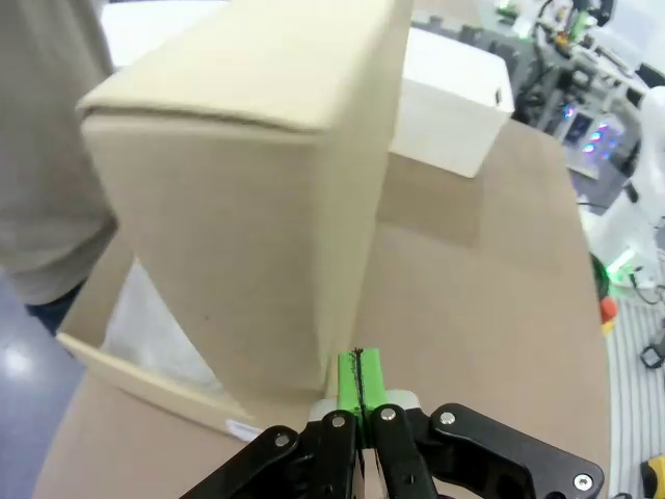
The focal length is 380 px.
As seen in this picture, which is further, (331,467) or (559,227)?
(559,227)

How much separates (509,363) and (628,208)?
1.544 feet

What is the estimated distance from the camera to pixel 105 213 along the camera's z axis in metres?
0.46

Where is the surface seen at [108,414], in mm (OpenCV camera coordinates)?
(-226, 158, 306)

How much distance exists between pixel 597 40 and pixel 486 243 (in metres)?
2.39

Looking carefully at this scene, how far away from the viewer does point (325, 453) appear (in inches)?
3.26

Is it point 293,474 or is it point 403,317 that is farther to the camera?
point 403,317

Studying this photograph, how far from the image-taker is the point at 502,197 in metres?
0.57

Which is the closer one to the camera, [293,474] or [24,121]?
[293,474]

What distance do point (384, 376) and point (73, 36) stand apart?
0.52 meters

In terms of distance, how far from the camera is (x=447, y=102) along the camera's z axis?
48.4 centimetres

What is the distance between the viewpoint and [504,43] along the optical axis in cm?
198.0

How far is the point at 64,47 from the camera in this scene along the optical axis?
11.67 inches

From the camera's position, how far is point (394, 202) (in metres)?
0.53

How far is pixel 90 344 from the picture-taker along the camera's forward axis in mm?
271

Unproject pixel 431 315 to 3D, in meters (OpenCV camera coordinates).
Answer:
(0.111, 0.068, 0.423)

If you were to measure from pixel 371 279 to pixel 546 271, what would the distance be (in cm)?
26.5
